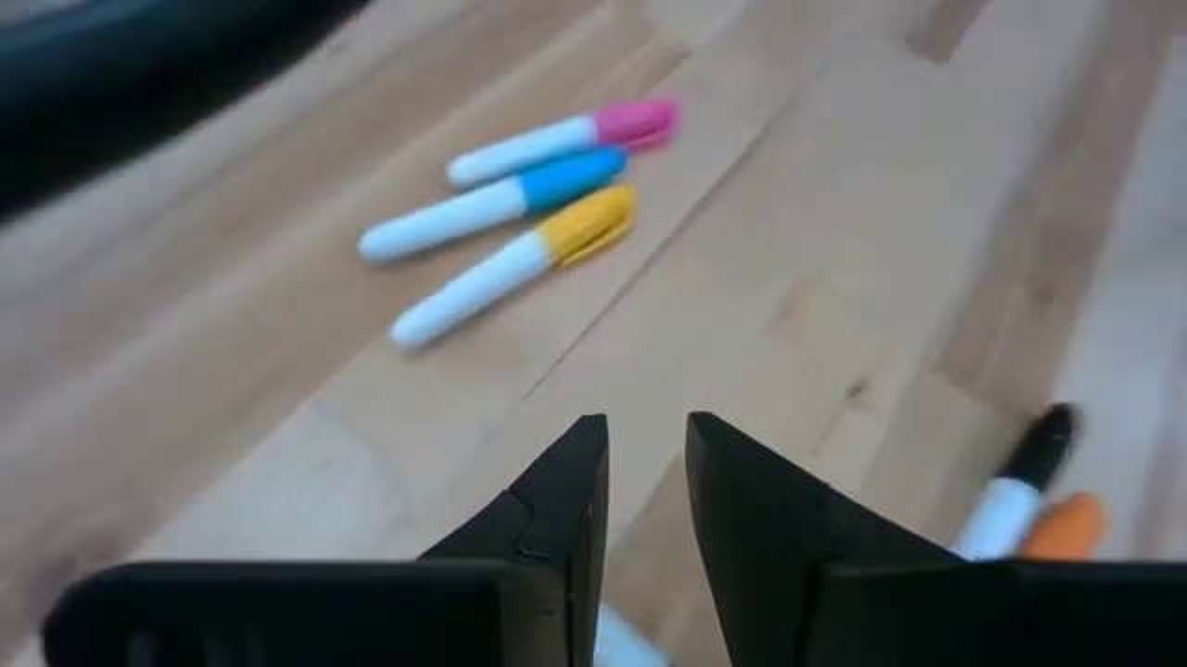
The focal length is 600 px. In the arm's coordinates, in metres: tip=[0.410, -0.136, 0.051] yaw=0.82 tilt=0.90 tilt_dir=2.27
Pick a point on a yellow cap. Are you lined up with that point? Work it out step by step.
Yellow cap: pixel (590, 223)
Spot straight below the gripper: (604, 519)
Gap right in the image ≈ -0.008 m
Gap up in the image ≈ 0.086 m
Image right, in the arm's axes = (cos(yaw), sin(yaw)) = (cos(0.82), sin(0.82)) = (0.682, 0.731)
Image up, in the arm's axes = (-sin(yaw), cos(yaw)) = (-0.731, 0.682)
Move = gap right × image right + gap up × image up = -0.008 × (0.682, 0.731) + 0.086 × (-0.731, 0.682) = (-0.068, 0.053) m
Goal = tip + move = (0.410, -0.136) + (-0.068, 0.053) = (0.342, -0.083) m
Length of the move = √((-0.068)² + 0.053²) = 0.086 m
Lined up (within 0.02 m)? 0.086 ≥ 0.02, so no
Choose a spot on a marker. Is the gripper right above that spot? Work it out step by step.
Marker: pixel (538, 191)
Spot straight below the gripper: (604, 519)
Gap right in the image ≈ -0.024 m
Gap up in the image ≈ 0.096 m
Image right, in the arm's axes = (cos(yaw), sin(yaw)) = (cos(0.82), sin(0.82)) = (0.682, 0.731)
Image up, in the arm's axes = (-sin(yaw), cos(yaw)) = (-0.731, 0.682)
Move = gap right × image right + gap up × image up = -0.024 × (0.682, 0.731) + 0.096 × (-0.731, 0.682) = (-0.087, 0.048) m
Goal = tip + move = (0.410, -0.136) + (-0.087, 0.048) = (0.323, -0.088) m
Length of the move = √((-0.087)² + 0.048²) = 0.099 m
Lined up (within 0.02 m)? 0.099 ≥ 0.02, so no
